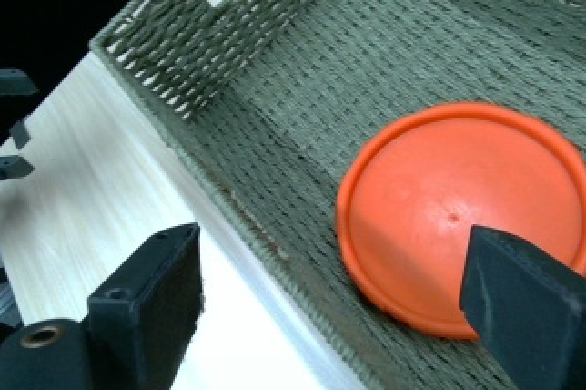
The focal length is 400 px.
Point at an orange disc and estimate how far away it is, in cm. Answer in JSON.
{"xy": [463, 210], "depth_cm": 24.8}
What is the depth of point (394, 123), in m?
0.270
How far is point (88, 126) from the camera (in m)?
0.456
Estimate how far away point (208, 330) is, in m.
0.307
